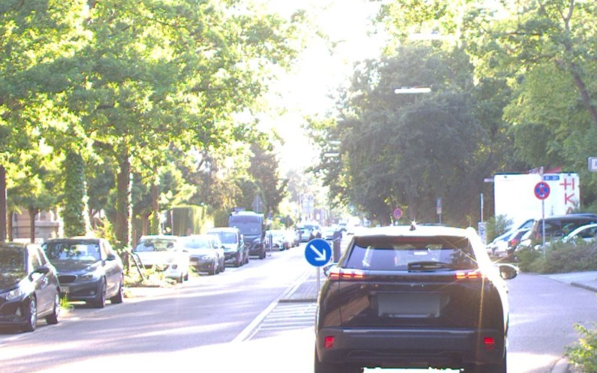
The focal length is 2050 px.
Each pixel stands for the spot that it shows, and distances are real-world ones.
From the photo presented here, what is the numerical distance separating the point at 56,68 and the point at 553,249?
1314 inches

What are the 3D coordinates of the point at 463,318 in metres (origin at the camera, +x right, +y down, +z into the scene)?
(1.43, 1.13, 17.74)

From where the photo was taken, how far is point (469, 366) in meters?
18.5

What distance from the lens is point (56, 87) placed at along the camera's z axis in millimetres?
36429

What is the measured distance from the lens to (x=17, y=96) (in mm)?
39598

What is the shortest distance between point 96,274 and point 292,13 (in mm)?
15888

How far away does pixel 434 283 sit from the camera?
58.2 ft

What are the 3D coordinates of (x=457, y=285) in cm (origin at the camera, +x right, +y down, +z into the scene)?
(137, 85, 1777)

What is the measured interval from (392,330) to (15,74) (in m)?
19.4

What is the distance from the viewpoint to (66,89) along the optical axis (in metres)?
36.5

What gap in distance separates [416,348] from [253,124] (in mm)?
46961

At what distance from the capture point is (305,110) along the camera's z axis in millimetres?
58086

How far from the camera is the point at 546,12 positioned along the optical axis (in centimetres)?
7965

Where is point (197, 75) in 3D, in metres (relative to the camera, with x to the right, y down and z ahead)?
(-2.48, -2.69, 50.62)

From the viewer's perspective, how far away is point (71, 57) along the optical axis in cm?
3813

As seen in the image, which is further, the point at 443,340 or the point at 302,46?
the point at 302,46

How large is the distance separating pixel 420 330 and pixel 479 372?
3.26 feet

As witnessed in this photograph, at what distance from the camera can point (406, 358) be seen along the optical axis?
1775 cm

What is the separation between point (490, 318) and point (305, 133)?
4089 centimetres
